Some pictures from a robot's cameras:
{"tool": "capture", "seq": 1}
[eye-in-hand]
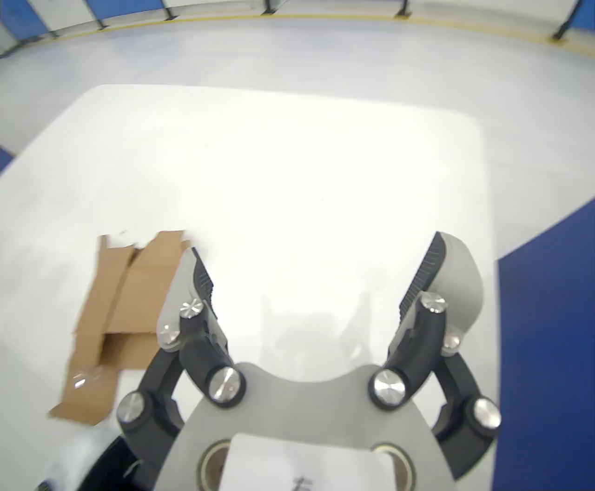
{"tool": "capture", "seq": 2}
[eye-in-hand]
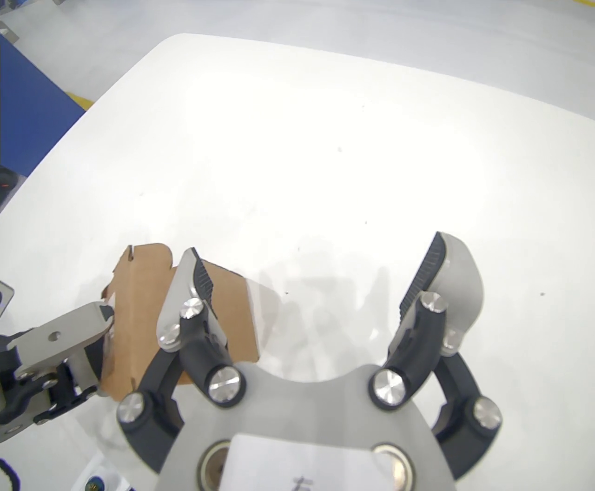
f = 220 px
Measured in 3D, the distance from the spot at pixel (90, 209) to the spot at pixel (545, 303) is 54.7 centimetres.
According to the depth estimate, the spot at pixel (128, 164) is 33.2 centimetres from the camera.
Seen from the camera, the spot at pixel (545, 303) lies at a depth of 18.6 centimetres.
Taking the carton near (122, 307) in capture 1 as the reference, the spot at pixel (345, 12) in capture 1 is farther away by 199.0 centimetres.
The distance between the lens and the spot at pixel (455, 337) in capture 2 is 7.8 centimetres.
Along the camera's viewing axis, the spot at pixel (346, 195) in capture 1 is 33.7 centimetres out.
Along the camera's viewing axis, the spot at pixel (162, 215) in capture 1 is 35.1 centimetres out.
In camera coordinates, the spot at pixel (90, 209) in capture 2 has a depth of 30.8 centimetres.
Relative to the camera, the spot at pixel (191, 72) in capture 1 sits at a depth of 202.8 centimetres.
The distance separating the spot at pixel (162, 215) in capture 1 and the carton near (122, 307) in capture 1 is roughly 15.1 centimetres.
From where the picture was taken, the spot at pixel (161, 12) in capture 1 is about 289.5 centimetres away.
